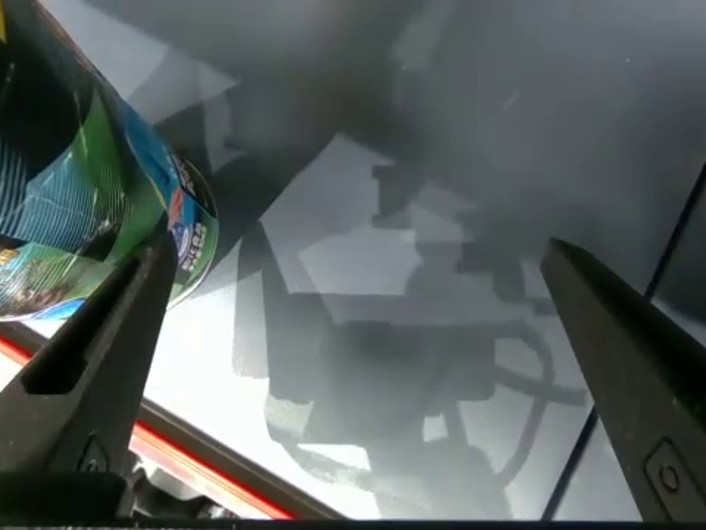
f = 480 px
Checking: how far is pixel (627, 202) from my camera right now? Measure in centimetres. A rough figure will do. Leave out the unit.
21
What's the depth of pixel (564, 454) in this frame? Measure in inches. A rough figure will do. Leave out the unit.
7
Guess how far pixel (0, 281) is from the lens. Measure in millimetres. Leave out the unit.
84
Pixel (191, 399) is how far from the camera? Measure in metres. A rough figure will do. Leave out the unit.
0.19
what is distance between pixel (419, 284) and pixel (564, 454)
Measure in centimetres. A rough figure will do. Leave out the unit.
8
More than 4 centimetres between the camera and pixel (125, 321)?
yes
